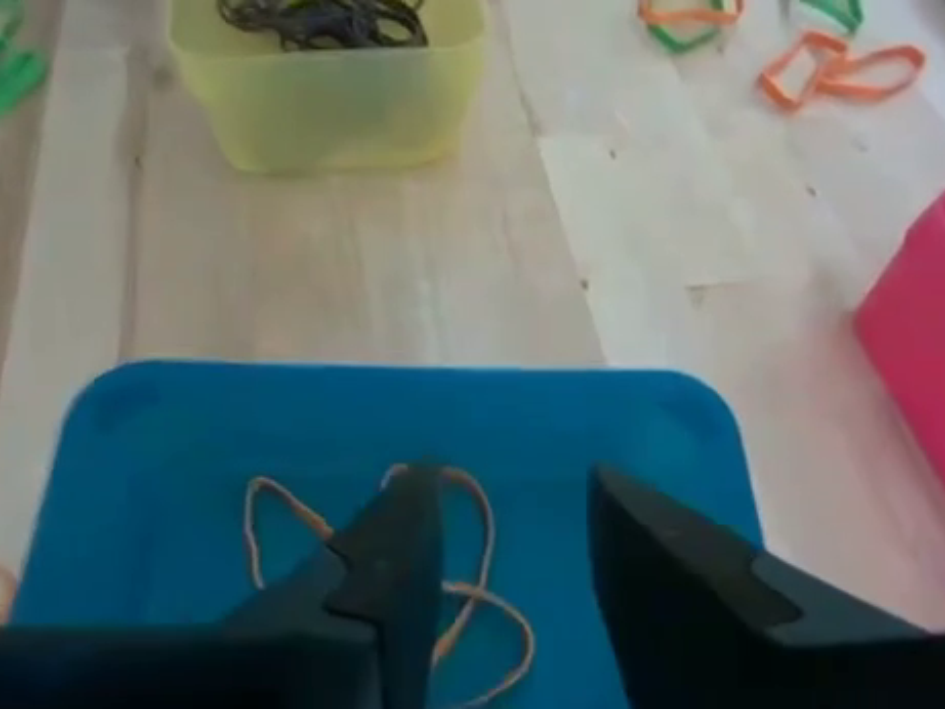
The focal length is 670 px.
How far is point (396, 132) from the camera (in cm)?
29.9
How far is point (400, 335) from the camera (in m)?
0.272
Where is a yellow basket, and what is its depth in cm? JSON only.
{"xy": [353, 109], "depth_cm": 27.8}
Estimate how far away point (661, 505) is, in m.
0.088
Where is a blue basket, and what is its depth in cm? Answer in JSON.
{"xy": [179, 429], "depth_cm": 20.4}
